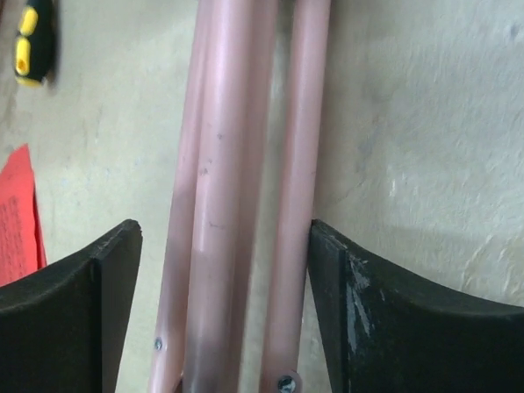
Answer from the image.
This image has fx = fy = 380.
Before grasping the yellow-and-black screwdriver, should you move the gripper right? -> Nope
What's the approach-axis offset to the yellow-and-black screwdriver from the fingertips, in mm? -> Approx. 212 millimetres
